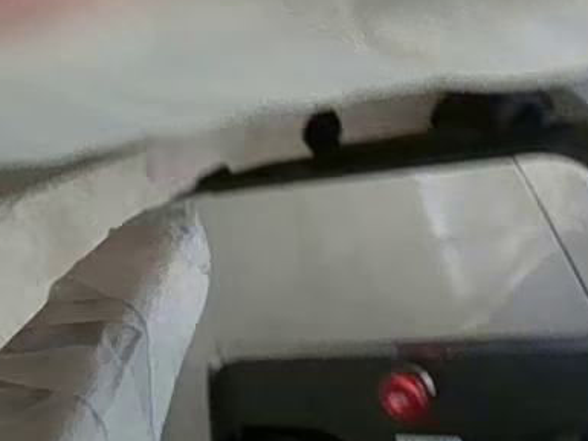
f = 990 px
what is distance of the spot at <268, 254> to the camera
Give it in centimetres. Approx. 54.9 cm.
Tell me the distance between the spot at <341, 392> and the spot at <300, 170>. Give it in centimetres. Approx. 12.6 cm.
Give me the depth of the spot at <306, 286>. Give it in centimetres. Approx. 54.1 cm.
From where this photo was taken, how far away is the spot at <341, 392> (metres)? Approx. 0.555 m.
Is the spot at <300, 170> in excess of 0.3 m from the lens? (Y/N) Y.
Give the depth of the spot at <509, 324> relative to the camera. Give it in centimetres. Approx. 47.6 cm.
